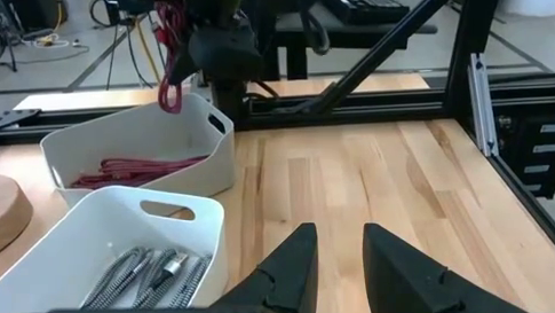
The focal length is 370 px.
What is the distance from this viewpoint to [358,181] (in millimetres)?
470

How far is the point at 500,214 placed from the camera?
401 mm

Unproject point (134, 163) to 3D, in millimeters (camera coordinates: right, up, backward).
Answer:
(-184, -10, -495)

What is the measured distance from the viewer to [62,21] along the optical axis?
3.993 meters

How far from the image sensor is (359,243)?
0.385 metres

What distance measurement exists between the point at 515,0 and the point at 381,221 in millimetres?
4118

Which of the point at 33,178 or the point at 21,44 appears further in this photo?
the point at 21,44

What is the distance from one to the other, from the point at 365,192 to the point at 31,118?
0.553 m

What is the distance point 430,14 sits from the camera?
495mm

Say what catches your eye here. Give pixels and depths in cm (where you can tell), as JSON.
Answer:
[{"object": "white bin", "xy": [134, 146], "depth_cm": 51.9}, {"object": "red braided USB cable", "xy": [164, 94]}]

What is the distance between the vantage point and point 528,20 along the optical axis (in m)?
3.440

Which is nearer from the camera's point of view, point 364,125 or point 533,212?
point 533,212

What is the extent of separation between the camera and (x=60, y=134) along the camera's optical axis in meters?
0.464

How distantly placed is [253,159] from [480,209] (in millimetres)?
297

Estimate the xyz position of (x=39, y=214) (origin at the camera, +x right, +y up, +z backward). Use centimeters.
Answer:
(-28.4, -7.1, -46.3)

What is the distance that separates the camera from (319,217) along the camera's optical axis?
1.384 ft

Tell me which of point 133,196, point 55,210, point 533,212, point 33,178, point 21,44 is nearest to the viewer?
point 133,196

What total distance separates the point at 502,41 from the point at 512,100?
3.041m
